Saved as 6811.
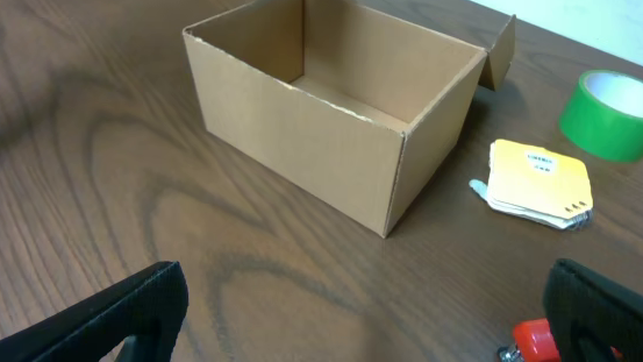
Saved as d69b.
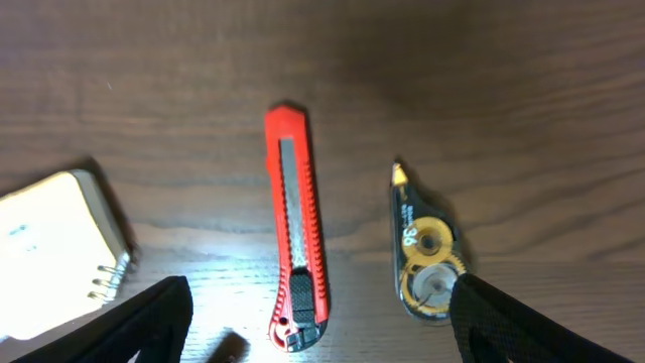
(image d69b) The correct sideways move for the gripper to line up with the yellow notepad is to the left.
